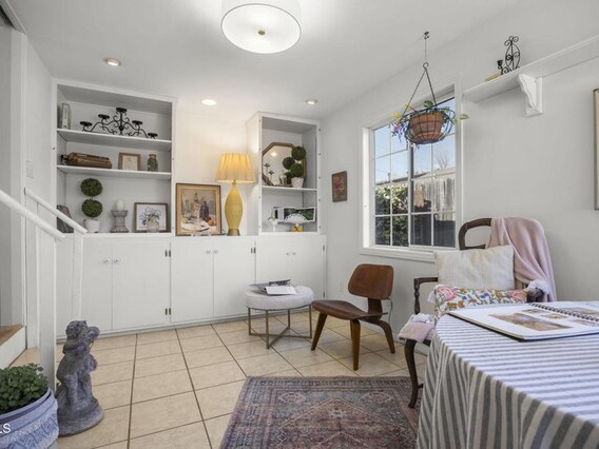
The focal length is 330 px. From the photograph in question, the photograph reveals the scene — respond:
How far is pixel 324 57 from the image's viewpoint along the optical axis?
272cm

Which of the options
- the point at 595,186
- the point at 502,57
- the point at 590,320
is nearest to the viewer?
the point at 590,320

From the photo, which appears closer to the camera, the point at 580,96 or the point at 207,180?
the point at 580,96

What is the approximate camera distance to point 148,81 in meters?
3.16

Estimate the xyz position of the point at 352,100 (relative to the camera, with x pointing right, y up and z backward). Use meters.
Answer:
(0.59, 1.37, -3.64)

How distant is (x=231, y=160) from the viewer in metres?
3.74

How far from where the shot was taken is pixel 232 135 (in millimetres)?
4235

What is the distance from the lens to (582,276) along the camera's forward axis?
1762 mm

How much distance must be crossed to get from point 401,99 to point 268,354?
2.51 m

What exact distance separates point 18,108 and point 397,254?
126 inches

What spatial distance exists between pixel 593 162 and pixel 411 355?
1.40 meters

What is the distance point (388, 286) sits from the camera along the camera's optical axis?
2.74 metres

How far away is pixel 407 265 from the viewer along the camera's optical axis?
9.58 ft

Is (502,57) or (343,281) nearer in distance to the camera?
(502,57)

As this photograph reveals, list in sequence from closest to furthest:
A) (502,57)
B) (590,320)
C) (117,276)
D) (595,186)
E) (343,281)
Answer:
(590,320)
(595,186)
(502,57)
(117,276)
(343,281)

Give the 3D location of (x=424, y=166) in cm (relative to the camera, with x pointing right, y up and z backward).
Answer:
(111, 52, -292)

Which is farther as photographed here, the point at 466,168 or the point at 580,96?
the point at 466,168

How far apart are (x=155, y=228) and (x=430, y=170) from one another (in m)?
2.96

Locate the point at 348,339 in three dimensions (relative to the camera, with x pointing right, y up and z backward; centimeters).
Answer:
(45, -107, -304)

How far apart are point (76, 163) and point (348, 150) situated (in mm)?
2779

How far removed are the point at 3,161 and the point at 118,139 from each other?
3.77 feet

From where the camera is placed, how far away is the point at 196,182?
401cm

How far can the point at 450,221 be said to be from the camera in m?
2.67
